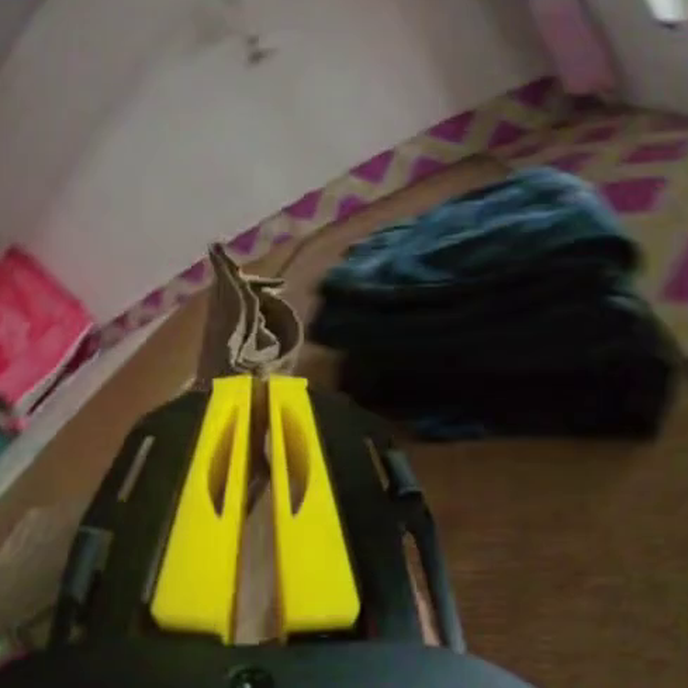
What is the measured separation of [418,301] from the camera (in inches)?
14.52

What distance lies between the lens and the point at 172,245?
2.05 m

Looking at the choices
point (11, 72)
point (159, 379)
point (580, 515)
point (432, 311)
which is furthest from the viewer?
point (11, 72)

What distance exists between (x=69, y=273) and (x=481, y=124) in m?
2.58

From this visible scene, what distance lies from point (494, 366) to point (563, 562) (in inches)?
6.45

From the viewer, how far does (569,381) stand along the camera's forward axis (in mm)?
301

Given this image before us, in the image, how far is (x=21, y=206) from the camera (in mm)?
2061

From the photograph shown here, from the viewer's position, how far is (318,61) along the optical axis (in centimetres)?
148.3

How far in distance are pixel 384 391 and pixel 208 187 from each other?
179.9 cm

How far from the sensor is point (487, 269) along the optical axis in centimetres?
33.4

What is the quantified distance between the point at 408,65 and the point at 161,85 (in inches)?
45.78

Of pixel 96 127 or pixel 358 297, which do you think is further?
pixel 96 127

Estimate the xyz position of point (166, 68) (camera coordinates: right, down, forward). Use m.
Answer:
(-0.782, -1.364, 1.554)

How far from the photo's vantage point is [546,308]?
0.30 metres

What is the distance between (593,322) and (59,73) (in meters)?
2.64

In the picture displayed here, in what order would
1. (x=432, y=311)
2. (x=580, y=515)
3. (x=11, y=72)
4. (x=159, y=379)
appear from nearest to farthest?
(x=580, y=515) → (x=432, y=311) → (x=159, y=379) → (x=11, y=72)

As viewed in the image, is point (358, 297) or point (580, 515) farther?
point (358, 297)

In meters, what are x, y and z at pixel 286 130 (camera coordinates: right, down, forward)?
(-0.224, -0.962, 1.653)

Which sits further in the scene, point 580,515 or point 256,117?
point 256,117

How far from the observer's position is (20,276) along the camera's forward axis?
7.057 ft

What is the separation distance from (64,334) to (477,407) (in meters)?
2.78

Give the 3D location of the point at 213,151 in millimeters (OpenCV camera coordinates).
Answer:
(-598, -949, 1754)

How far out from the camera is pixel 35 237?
2.17m
